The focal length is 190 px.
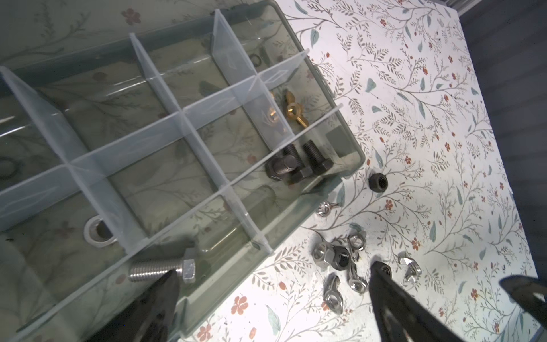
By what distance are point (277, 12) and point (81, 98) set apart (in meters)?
0.203

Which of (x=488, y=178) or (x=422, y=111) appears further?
(x=488, y=178)

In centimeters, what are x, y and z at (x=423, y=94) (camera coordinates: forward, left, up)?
(36.9, -29.0, 13.7)

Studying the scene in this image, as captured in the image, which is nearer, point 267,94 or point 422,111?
point 267,94

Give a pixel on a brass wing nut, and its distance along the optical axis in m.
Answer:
[292,111], 0.236 m

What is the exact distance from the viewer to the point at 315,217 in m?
0.237

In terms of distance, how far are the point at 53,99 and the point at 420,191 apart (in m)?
0.467

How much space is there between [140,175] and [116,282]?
8.3cm

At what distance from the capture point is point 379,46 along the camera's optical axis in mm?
341

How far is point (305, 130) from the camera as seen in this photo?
0.583ft

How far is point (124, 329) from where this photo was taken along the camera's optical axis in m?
0.062

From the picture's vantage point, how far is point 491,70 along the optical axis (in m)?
0.469

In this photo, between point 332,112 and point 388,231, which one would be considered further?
point 388,231

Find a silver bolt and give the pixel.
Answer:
(162, 269)

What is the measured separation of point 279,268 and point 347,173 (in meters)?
0.121

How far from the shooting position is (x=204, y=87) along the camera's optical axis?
0.208 metres

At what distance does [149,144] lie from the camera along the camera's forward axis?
0.514ft

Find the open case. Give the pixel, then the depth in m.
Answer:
(349,154), 0.229 m

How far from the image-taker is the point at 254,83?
0.582ft

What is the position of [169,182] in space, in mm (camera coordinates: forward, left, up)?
(182, 98, -11)
